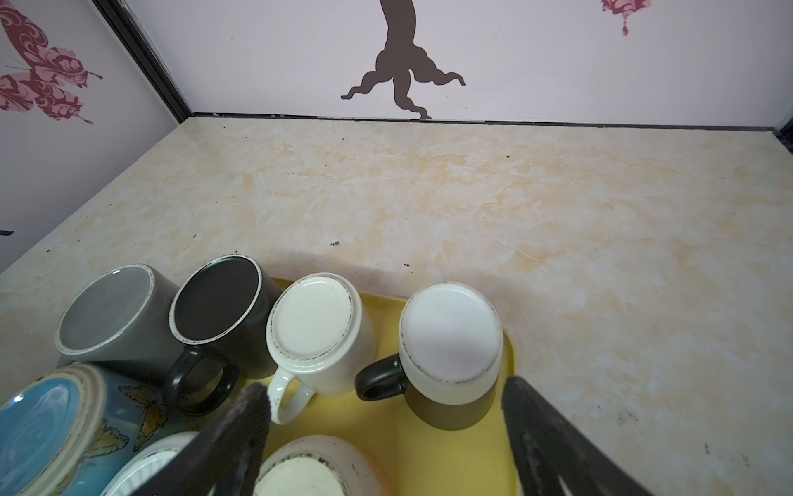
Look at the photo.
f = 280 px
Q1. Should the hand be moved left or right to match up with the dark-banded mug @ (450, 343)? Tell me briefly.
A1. Right.

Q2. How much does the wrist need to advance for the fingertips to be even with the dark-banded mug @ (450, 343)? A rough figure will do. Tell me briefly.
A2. 69 millimetres from the fingertips.

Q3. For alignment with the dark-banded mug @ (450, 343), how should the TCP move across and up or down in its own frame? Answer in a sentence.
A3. The gripper should go 45 millimetres right and 52 millimetres down.

